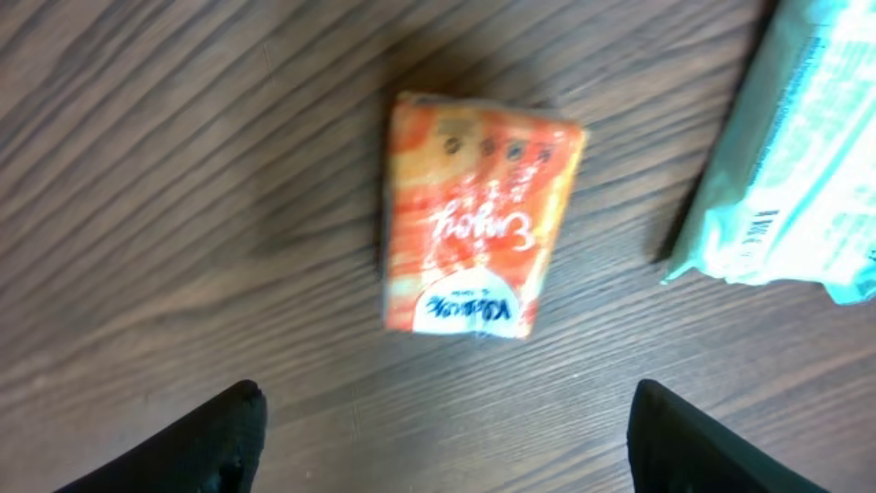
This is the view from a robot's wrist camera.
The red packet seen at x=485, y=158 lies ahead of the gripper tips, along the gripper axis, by 0.050 m.
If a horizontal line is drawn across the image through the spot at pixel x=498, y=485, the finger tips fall above it.
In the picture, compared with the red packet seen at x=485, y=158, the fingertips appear lower.
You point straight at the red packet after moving 0.013 m right and 0.040 m up.
